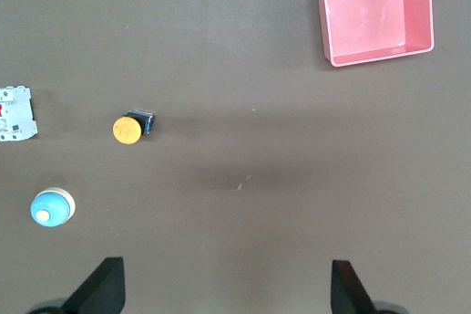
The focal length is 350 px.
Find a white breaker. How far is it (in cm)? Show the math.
Position in the image: (6, 116)
Edges: (1, 89), (11, 141)
Span in the image = √((11 − 1)² + (141 − 89)²) = 53 px
Actual span ≈ 7.7 cm
Distance from the camera = focal length × actual span / span in the image = 350 × 7.7 / 53 = 50.8 cm
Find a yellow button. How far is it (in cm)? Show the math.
Position in the image: (126, 129)
Edges: (113, 130), (140, 130)
Span in the image = 140 − 113 = 27 px
Actual span ≈ 4.0 cm
Distance from the camera = focal length × actual span / span in the image = 350 × 4.0 / 27 = 51.9 cm
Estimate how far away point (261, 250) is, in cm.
63.0
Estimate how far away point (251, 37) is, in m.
0.541
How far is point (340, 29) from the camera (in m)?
0.541
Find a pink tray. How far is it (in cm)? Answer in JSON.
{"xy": [376, 17], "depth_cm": 53.8}
